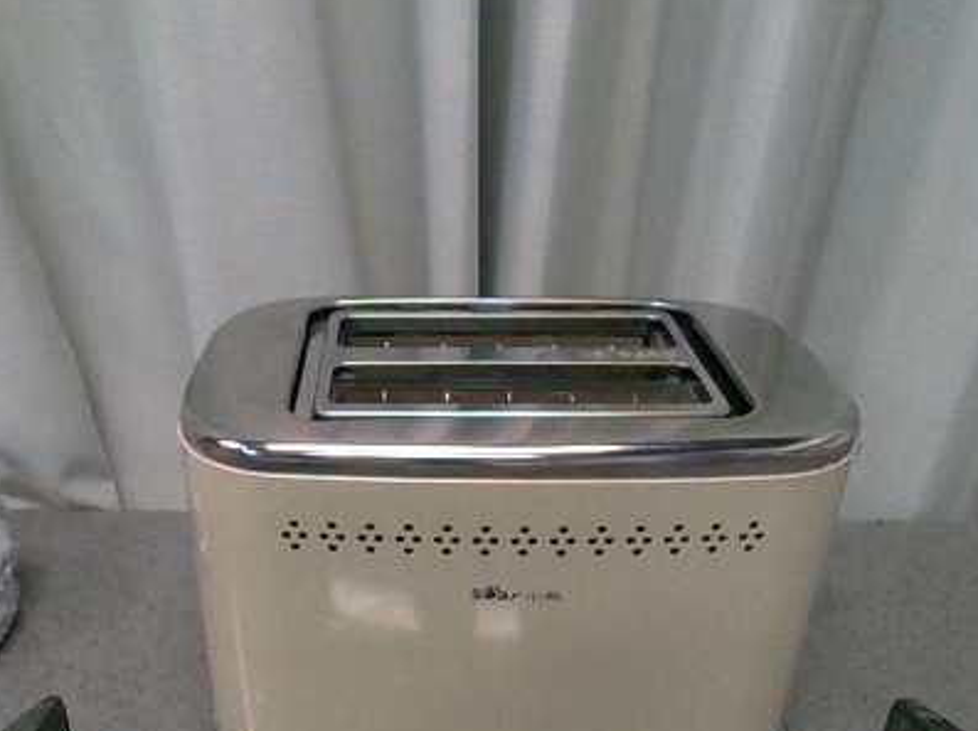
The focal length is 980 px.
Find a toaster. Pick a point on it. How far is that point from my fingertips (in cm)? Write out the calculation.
Where the fingertips would meet: pixel (453, 723), depth ≈ 10.0 cm
Toaster: pixel (518, 557), depth ≈ 34.3 cm
Ahead = object depth − fingertip depth = 34.3 − 10.0 = 24.3 cm
Right of the fingertips ≈ 4.2 cm
Down from the fingertips ≈ -0.4 cm
Straight-line distance = √(ahead² + right² + down²) = √(24.3² + 4.2² + (-0.4)²) = 24.7 cm
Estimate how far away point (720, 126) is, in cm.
53.1
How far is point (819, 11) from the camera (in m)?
0.487
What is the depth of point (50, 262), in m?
0.576
